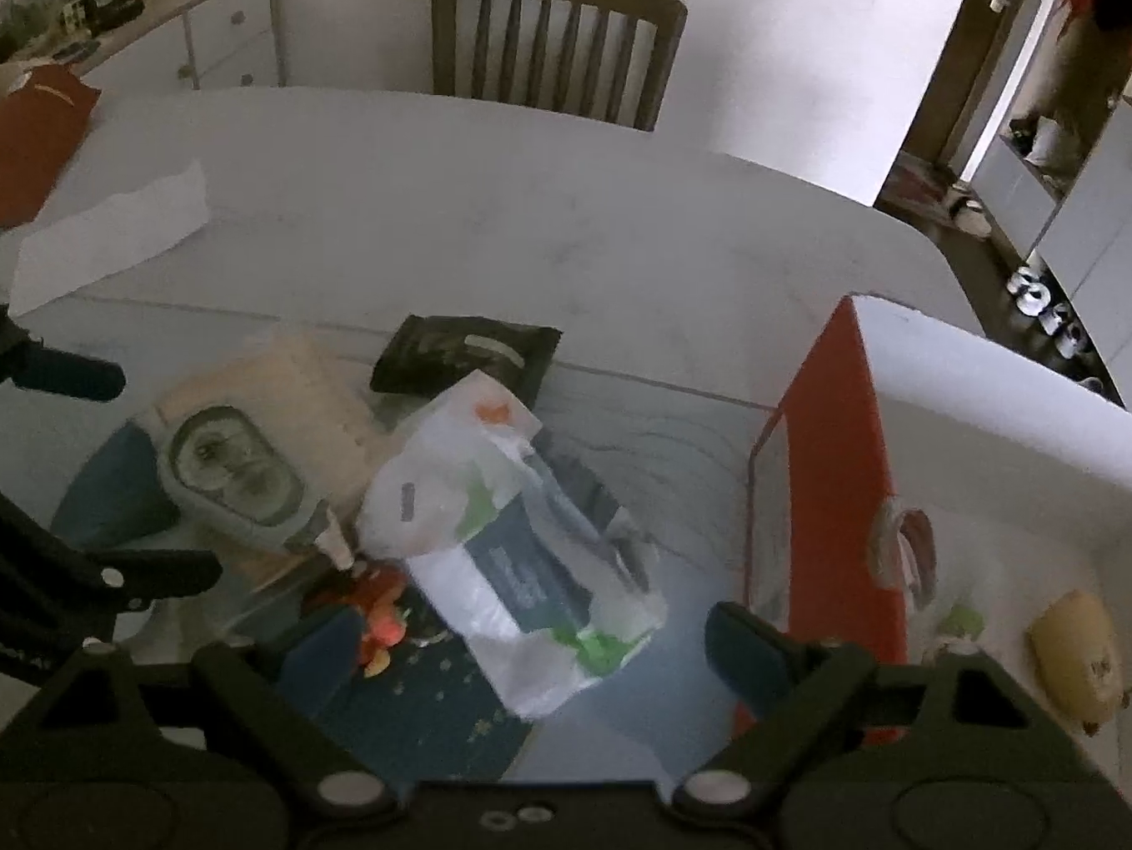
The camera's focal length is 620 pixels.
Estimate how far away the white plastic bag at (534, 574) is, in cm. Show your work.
Real span ≈ 10.8 cm
Edge pixels: (407, 433), (618, 666)
Apparent span = √((618 - 407)² + (666 - 433)²) = 314 px
Distance = focal length · real span / apparent span = 620 · 10.8 / 314 = 21.3 cm
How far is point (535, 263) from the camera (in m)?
0.359
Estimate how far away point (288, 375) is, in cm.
25.8
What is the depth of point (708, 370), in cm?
32.6
